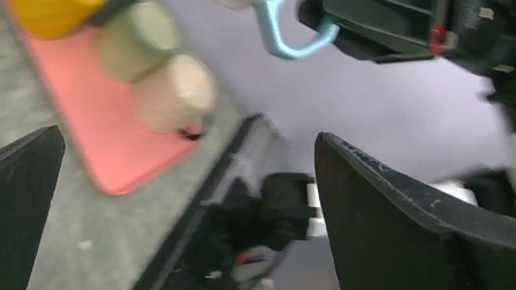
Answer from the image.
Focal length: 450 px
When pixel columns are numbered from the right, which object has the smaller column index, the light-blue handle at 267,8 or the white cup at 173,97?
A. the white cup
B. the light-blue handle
B
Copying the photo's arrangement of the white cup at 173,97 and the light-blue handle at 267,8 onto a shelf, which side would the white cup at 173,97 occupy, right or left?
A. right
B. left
B
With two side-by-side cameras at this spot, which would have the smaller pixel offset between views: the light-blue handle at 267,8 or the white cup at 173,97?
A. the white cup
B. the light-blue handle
A
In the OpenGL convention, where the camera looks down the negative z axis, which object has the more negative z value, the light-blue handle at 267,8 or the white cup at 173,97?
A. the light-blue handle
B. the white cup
B
